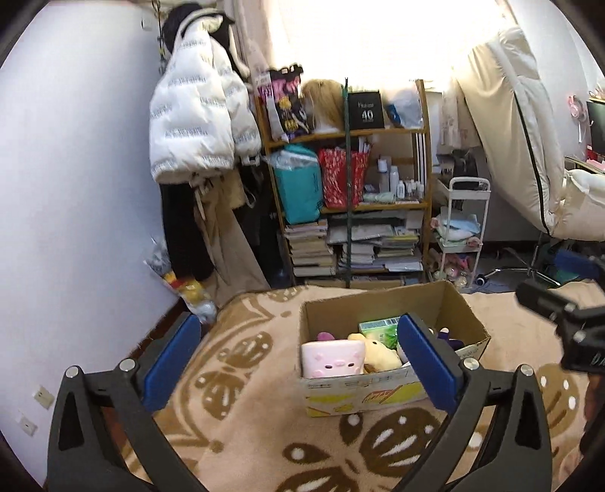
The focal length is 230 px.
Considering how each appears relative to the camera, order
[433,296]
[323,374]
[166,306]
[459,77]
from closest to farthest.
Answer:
[323,374] → [433,296] → [459,77] → [166,306]

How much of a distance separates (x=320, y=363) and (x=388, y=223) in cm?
94.9

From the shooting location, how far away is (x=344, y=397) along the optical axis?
0.231 metres

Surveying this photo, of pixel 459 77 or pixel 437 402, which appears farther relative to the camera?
pixel 459 77

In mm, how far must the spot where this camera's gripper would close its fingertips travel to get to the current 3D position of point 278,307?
402

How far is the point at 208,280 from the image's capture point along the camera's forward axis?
1027 mm

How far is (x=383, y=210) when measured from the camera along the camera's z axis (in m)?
1.012

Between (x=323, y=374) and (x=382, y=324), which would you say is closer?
(x=323, y=374)

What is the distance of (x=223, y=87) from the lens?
0.685 metres

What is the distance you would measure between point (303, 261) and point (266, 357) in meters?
0.761

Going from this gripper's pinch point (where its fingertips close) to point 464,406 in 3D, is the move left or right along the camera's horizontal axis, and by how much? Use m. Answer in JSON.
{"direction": "right", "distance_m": 0.049}

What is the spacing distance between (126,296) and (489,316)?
4.223ft

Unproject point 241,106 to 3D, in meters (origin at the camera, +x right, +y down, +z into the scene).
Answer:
(-0.213, -0.517, 0.731)

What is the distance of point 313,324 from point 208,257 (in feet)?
2.536

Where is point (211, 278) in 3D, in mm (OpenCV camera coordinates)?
(-409, 149, 1038)

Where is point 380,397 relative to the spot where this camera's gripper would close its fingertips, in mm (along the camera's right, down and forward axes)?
(101, 152, 103)

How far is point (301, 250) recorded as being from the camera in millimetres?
1097

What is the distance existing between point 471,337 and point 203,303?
3.596 feet

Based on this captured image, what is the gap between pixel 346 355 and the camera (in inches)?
9.35

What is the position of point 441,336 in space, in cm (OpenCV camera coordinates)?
(19.9, 12.5, 26.5)

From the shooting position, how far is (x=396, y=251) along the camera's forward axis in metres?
1.059

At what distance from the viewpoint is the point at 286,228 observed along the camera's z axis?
1047mm

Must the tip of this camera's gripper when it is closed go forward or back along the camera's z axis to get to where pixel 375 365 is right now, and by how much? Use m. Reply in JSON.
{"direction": "forward", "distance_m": 0.140}

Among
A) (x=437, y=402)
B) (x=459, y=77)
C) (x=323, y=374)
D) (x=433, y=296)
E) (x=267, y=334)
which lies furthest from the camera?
(x=459, y=77)

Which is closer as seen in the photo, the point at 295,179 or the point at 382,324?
the point at 382,324

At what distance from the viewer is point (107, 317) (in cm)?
73.4

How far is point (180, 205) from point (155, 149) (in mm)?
321
